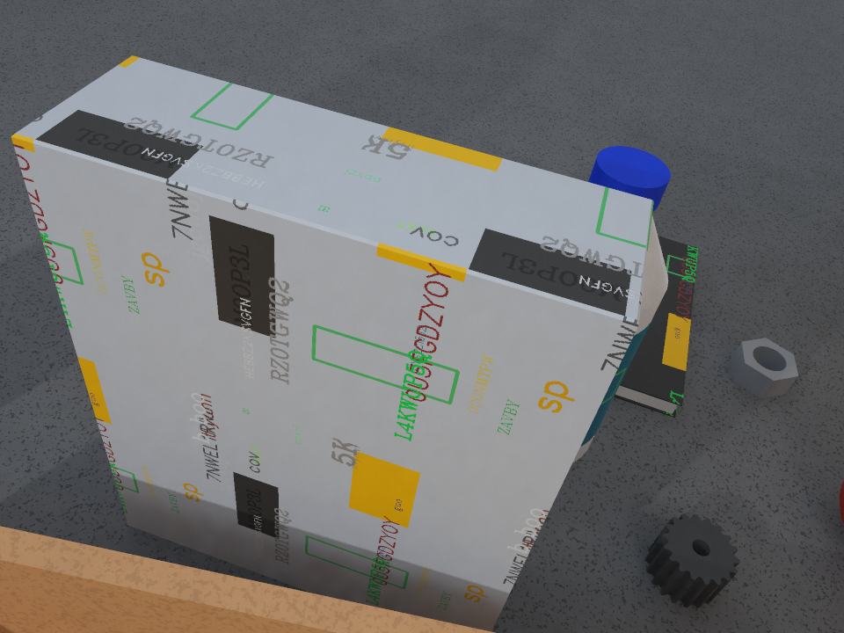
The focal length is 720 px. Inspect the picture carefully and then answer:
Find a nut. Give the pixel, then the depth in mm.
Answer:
(761, 376), 428 mm

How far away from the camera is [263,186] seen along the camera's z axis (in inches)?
7.30

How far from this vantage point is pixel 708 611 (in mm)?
334

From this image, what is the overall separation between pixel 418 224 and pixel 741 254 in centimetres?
43.3

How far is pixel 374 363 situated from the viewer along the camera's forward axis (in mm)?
204

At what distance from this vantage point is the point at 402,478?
0.24 metres

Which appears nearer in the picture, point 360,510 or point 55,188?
point 55,188

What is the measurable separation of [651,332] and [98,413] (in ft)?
1.05

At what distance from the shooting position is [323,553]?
288mm

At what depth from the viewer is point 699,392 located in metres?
0.43

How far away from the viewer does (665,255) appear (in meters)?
0.51

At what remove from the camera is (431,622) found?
23.8 centimetres

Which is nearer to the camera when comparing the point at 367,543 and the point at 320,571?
the point at 367,543

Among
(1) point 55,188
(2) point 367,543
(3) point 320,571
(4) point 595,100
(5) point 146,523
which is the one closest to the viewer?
(1) point 55,188

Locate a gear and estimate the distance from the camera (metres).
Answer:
[692, 560], 0.325 metres

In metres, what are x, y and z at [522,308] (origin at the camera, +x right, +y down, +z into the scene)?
(0.024, -0.002, 0.174)

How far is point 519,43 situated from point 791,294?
1.326 feet

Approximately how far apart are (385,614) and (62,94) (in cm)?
51.7

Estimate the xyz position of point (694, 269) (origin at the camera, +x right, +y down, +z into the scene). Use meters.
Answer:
(0.190, -0.033, 0.501)
